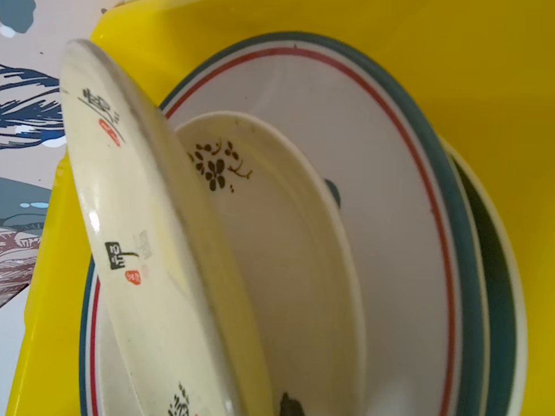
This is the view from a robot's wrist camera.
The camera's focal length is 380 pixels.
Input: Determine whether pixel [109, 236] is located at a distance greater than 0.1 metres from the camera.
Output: yes
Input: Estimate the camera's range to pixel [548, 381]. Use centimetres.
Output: 14.1
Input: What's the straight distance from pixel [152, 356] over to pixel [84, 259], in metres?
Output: 0.079
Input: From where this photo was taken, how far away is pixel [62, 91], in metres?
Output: 0.134
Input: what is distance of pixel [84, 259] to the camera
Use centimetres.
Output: 21.2
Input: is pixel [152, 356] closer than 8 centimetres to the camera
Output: no
